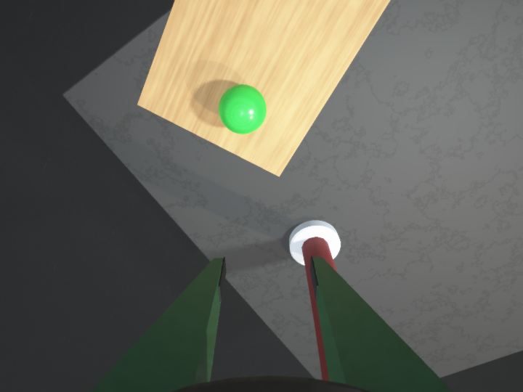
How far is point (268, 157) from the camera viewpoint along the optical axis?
50.3 cm

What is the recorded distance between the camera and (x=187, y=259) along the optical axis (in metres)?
1.484

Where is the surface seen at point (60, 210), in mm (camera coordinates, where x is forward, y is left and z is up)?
(1359, 865, -64)

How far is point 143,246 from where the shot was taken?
1.448m

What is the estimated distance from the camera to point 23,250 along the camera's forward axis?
145.8 cm

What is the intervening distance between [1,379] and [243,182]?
2.348 metres

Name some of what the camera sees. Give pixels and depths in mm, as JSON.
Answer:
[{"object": "ball", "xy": [243, 108], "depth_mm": 402}]

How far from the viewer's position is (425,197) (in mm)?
538

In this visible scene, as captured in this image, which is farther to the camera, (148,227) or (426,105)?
(148,227)

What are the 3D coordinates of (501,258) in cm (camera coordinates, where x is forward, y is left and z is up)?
(59.8, -45.4, -11.7)

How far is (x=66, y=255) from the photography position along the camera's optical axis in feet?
4.823

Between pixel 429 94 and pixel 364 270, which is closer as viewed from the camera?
pixel 429 94

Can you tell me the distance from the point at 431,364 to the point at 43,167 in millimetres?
1464

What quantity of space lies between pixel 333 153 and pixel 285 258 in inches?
8.68

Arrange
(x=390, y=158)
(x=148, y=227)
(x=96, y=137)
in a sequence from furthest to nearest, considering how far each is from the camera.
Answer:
(x=148, y=227) → (x=96, y=137) → (x=390, y=158)

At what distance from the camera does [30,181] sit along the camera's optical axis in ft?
4.249

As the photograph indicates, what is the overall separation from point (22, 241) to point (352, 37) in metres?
1.630

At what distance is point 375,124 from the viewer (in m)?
0.479
